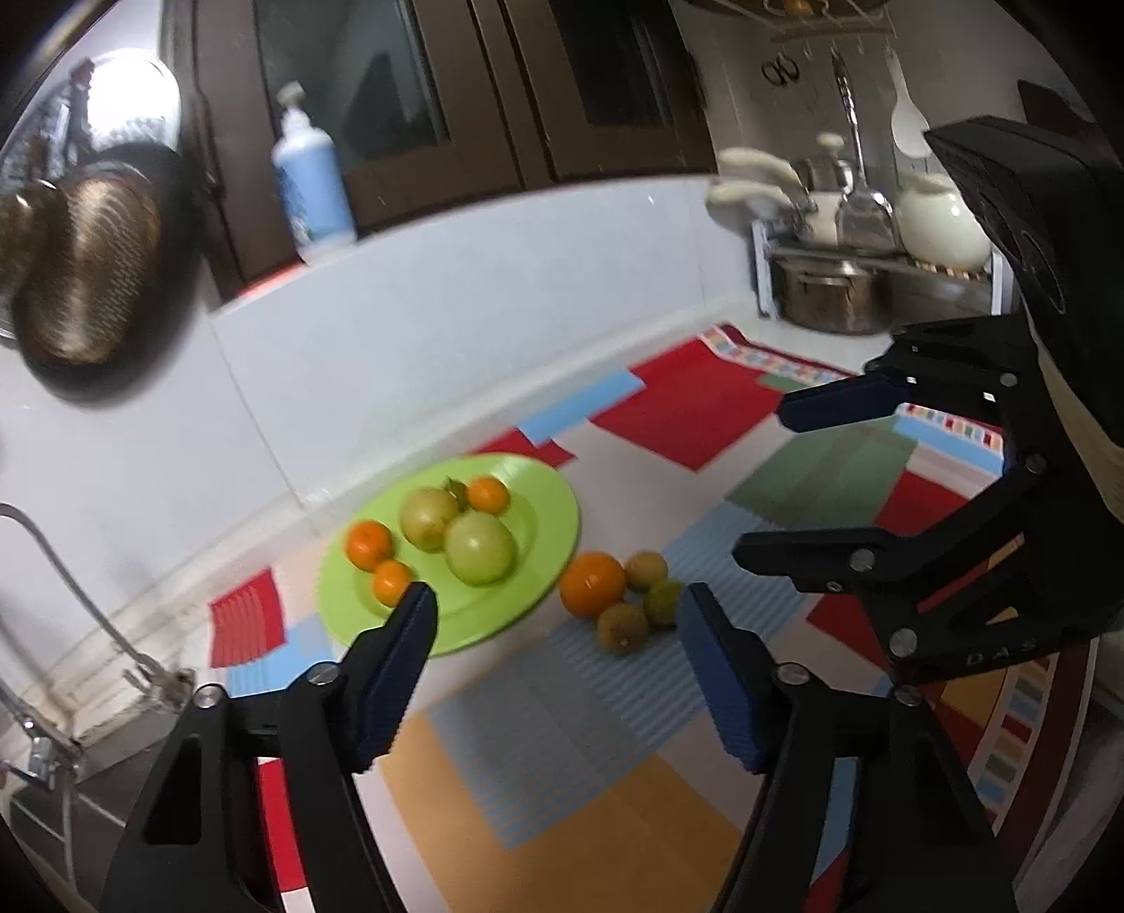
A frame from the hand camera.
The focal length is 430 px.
Turn this photo 90° to the right: does the soap bottle at pixel <306, 163> end up below or above the small orange fruit at pixel <595, 581>?
A) below
B) above
=> B
If the arm is centered on the small orange fruit at pixel <595, 581> and needs to be centered on the soap bottle at pixel <306, 163>, does it move right or left in the camera view?
A) right
B) left
=> B
With scissors working up from the picture's bottom, which of the soap bottle at pixel <306, 163> or the small orange fruit at pixel <595, 581> do they reach first?
A) the small orange fruit
B) the soap bottle
=> A
